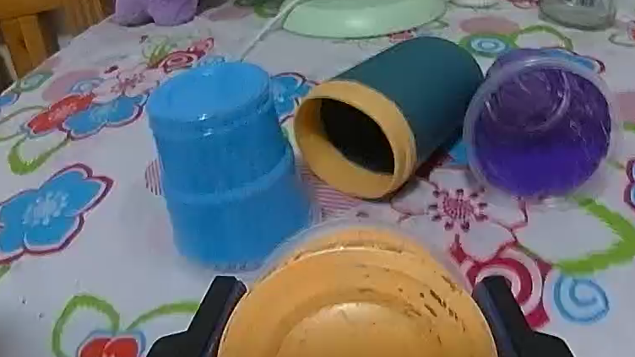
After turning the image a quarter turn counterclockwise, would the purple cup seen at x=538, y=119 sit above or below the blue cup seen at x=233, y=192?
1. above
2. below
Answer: 1
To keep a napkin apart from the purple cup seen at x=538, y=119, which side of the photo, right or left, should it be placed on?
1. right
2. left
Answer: 2
